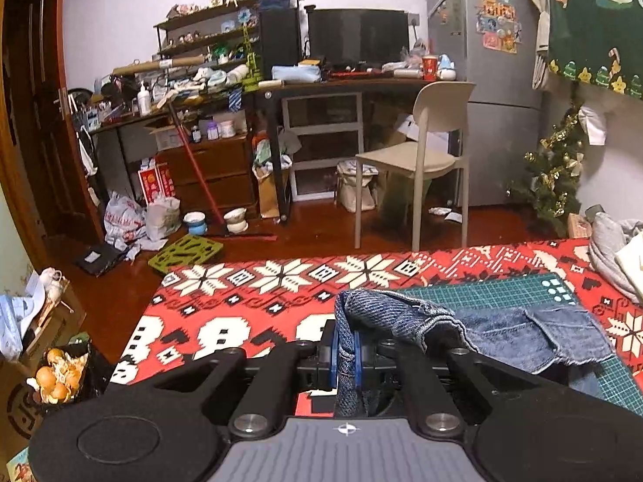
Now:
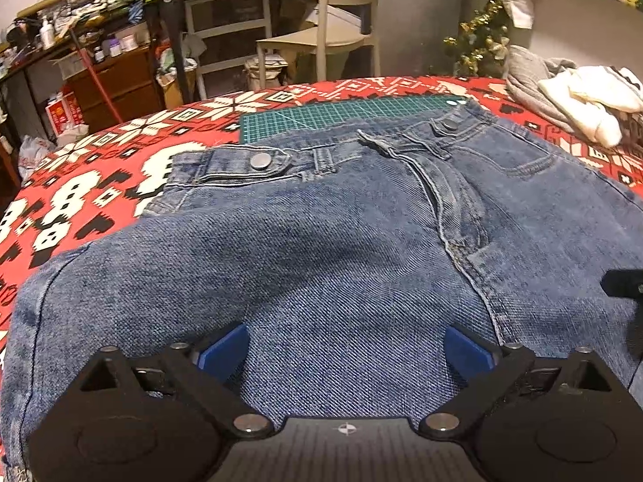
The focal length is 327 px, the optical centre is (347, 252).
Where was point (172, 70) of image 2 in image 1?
[268, 165]
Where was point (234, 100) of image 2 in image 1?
[365, 265]
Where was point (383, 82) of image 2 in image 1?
[490, 254]
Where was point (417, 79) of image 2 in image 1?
[515, 243]
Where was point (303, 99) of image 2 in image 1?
[427, 274]
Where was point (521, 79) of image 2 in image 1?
[603, 250]
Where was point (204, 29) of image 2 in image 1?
[299, 125]
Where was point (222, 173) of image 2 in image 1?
hidden
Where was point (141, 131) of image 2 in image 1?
[280, 281]
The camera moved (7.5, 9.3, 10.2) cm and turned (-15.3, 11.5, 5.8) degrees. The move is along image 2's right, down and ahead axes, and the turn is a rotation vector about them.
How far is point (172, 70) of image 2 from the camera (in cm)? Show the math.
In image 1: (268, 165)
Lens distortion: too large to triangulate
Estimated depth: about 124.8 cm
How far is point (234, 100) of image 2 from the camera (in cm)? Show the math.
In image 1: (365, 265)
Lens distortion: too large to triangulate
Estimated depth: about 38.8 cm
